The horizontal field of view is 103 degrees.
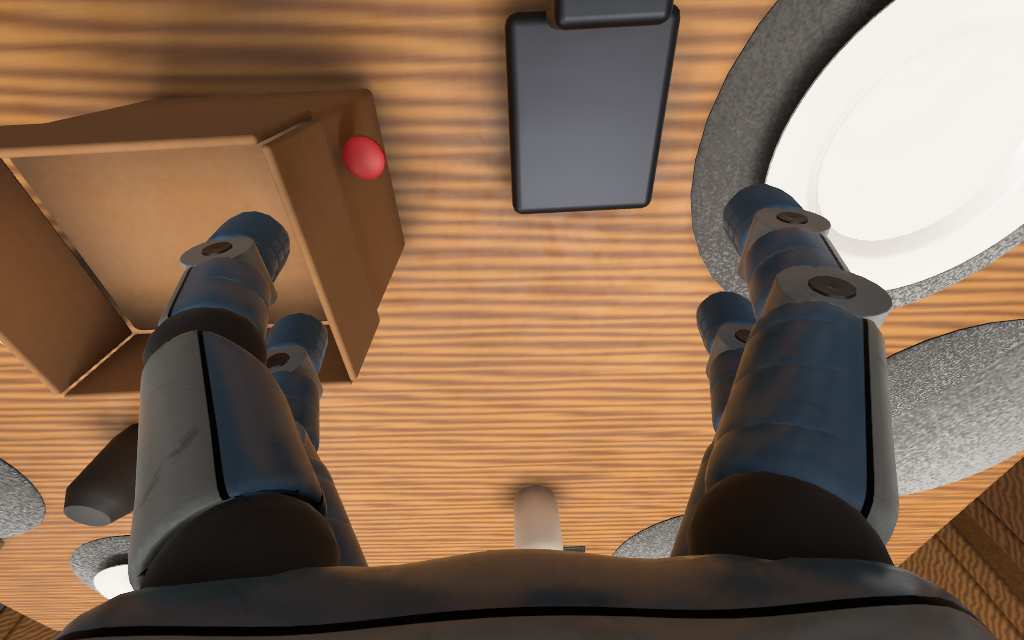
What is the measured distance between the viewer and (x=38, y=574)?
755 mm

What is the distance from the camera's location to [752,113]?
12.50 inches

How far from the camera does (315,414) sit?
0.371ft

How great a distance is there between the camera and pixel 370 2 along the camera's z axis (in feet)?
0.906

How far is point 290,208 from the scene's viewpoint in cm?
17.6

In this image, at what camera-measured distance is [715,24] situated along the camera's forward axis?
0.288 metres

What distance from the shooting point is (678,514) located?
680mm

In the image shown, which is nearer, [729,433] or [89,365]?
[729,433]

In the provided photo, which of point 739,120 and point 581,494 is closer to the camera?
point 739,120

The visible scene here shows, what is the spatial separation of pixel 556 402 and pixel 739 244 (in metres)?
0.421

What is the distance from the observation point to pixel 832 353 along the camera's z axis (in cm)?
5.8

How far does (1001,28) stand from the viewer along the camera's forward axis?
0.927 ft

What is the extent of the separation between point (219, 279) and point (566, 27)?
20.5 cm

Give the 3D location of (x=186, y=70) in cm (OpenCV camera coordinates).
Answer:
(-23.7, -18.1, 29.7)

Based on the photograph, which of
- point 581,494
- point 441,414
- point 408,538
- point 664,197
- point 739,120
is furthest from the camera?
point 408,538

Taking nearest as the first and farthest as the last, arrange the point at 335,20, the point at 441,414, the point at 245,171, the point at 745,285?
1. the point at 245,171
2. the point at 335,20
3. the point at 745,285
4. the point at 441,414

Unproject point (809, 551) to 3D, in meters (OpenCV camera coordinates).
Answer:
(0.028, 0.022, 0.038)

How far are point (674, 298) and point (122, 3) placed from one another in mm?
494

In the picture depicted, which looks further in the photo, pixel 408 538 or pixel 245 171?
pixel 408 538

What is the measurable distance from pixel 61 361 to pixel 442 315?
272 mm

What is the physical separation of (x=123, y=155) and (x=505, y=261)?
269 mm

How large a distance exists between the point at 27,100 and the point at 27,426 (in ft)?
1.457

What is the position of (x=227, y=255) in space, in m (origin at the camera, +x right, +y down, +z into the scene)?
(-0.068, -0.015, 0.097)
